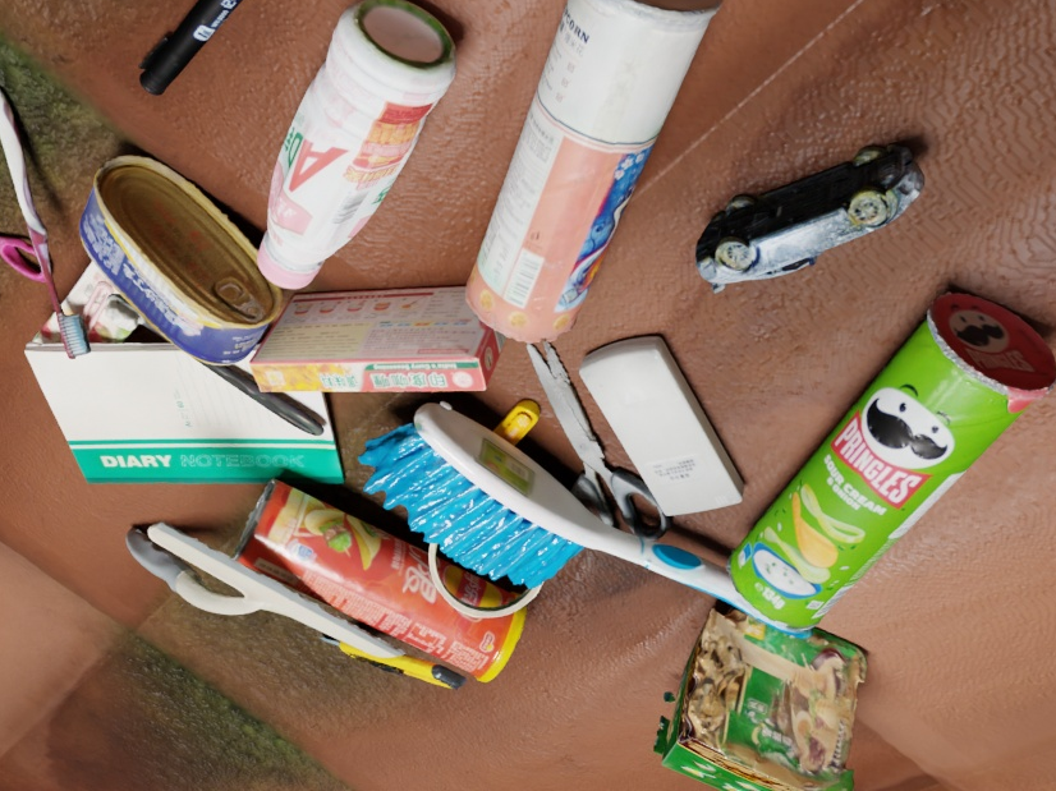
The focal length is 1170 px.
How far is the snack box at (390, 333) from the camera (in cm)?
74.2
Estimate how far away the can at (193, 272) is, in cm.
75.2
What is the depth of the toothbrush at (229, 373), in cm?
79.9
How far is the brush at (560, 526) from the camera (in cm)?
79.4
